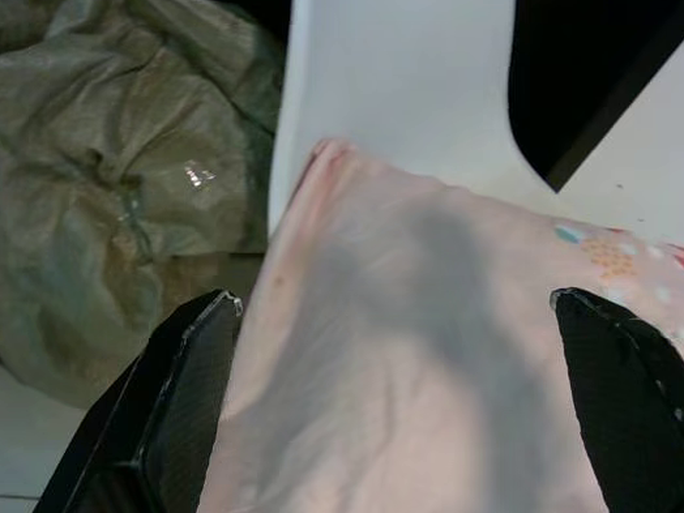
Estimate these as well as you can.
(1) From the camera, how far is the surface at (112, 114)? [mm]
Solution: About 505 mm.
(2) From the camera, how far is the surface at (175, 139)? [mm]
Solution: About 533 mm.
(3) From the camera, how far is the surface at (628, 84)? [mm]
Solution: About 594 mm.
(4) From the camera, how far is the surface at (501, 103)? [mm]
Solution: About 680 mm.
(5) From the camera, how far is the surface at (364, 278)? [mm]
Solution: About 452 mm.
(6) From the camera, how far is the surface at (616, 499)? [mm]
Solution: About 84 mm.
